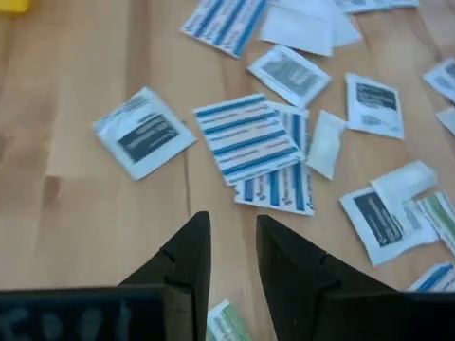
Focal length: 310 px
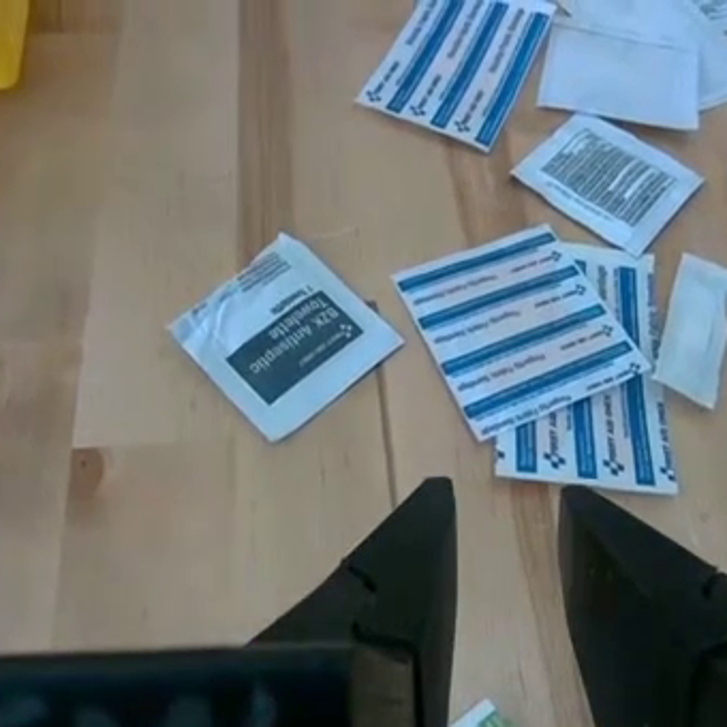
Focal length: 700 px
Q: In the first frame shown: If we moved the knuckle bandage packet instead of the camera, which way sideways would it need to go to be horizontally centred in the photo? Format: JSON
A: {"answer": "right"}
